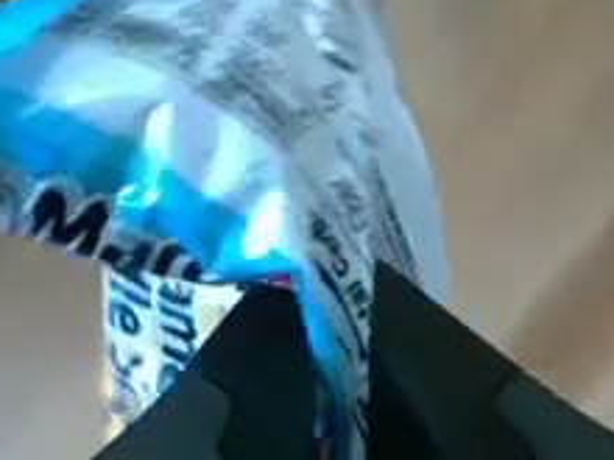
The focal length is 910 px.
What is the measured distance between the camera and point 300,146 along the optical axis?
0.092m

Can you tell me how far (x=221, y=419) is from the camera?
0.067 meters

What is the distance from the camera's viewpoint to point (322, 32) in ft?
0.335

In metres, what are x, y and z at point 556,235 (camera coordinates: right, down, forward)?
(0.092, 0.001, 0.344)

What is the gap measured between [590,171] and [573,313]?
54 mm

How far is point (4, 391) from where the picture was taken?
0.303 meters

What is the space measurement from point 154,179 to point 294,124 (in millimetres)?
16

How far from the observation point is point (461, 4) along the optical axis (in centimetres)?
32.2

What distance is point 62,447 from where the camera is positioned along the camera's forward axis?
31.1 centimetres

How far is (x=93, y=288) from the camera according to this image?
0.305 metres

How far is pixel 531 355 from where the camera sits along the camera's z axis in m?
0.349

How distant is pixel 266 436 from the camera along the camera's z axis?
6.5 cm

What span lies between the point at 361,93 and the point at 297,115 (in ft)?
0.036

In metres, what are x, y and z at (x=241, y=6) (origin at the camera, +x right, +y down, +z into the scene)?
(-0.007, -0.025, 0.099)

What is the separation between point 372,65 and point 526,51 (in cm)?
23.9

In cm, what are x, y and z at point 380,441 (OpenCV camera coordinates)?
(0.6, 1.9, 8.3)
